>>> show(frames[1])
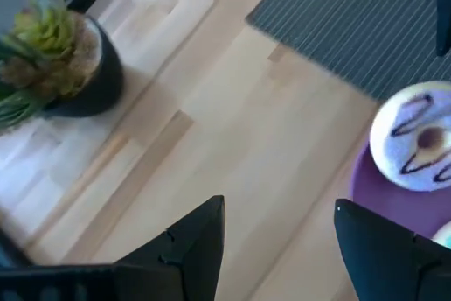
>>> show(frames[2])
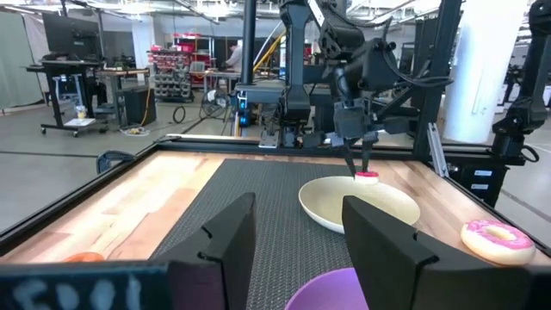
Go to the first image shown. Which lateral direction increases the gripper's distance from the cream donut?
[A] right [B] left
[B]
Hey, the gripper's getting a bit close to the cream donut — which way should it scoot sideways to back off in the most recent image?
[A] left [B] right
[A]
